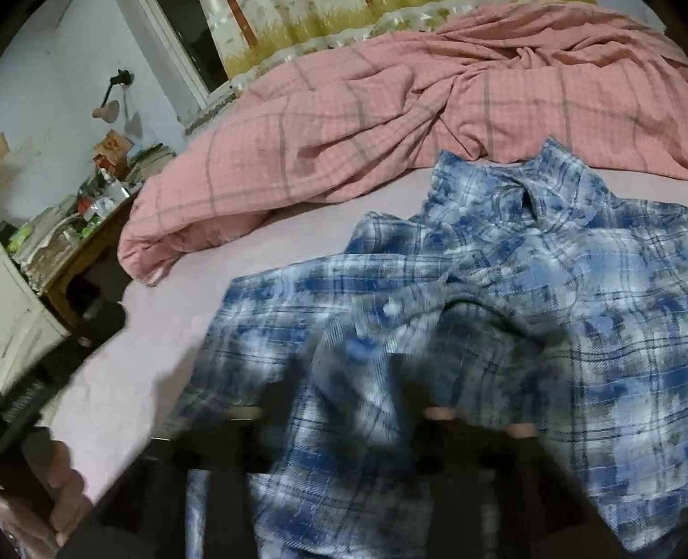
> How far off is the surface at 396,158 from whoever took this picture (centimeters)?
33.4 centimeters
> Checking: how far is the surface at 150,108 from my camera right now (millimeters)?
949 millimeters
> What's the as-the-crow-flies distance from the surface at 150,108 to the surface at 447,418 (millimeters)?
1628 millimeters
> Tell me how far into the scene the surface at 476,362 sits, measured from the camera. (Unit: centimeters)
13.4 centimeters
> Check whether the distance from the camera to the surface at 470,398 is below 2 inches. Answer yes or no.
no
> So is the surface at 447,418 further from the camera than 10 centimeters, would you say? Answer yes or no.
no
